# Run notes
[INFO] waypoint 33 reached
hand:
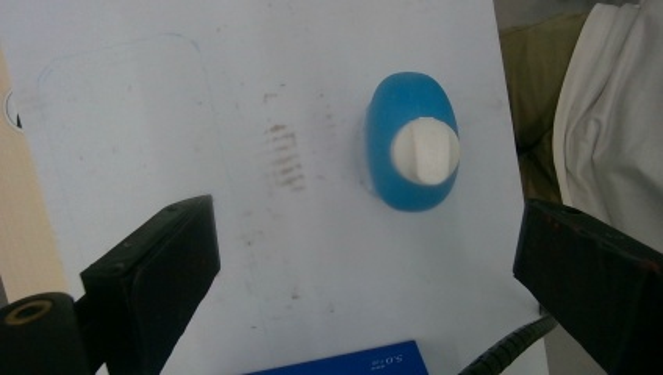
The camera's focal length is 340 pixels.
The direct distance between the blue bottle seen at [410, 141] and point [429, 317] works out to 26.7 cm.
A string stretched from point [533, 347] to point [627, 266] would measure 37.8 cm.
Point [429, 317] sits 36.2 cm from the camera.
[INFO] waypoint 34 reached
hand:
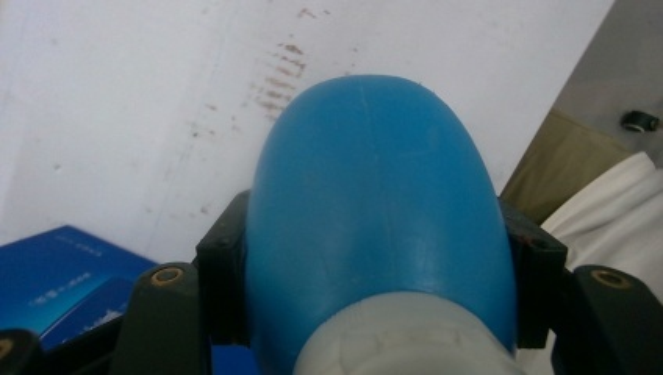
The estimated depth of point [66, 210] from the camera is 34.3 cm.
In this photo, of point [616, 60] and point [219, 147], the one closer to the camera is point [219, 147].
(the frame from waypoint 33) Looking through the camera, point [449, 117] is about 18.7 cm away.
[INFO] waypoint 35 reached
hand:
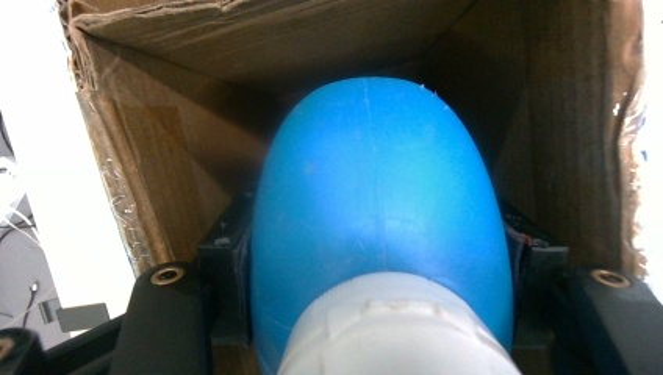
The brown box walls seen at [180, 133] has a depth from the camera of 9.7 cm.
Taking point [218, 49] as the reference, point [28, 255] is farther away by 94.3 cm.
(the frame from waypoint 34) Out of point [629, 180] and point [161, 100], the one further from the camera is point [629, 180].
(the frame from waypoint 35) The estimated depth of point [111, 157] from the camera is 7.0 cm.
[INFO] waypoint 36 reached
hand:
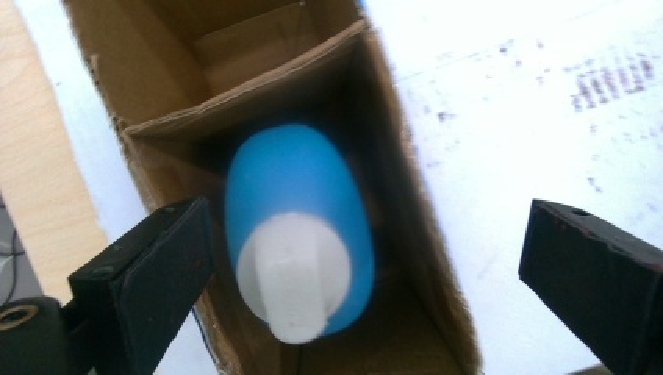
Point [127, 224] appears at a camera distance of 29.2 cm.
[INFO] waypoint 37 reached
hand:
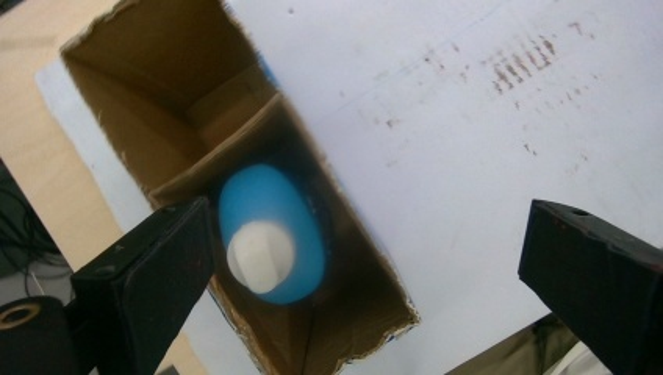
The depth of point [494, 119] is 35.1 cm.
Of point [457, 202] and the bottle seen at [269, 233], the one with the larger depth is point [457, 202].
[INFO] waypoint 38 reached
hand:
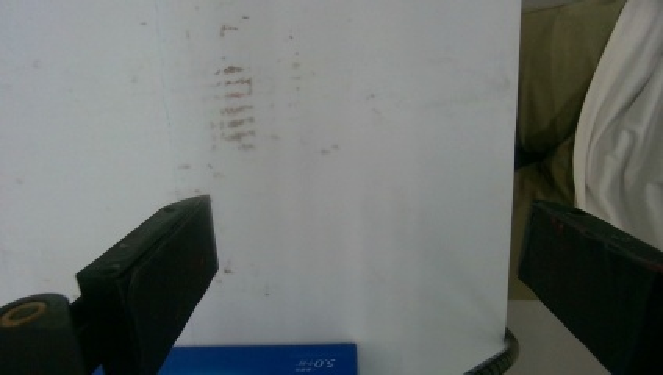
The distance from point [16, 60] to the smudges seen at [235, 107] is 19.2 cm.
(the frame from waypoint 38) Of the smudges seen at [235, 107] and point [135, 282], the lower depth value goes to point [135, 282].
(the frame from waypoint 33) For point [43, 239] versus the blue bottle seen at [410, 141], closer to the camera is the blue bottle seen at [410, 141].
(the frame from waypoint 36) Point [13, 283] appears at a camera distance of 32.5 cm.
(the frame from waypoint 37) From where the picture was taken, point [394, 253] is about 35.4 cm away.
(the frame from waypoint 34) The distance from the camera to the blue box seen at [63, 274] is 28.3 cm.
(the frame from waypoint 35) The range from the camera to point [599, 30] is 6.4 cm.
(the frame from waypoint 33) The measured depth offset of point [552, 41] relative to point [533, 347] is 8.3 cm.
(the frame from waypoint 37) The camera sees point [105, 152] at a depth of 37.1 cm.
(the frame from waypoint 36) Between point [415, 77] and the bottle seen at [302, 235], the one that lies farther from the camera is point [415, 77].
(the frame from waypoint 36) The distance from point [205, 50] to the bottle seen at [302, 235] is 24.1 cm.
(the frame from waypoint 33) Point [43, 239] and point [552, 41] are 67.6 cm apart.
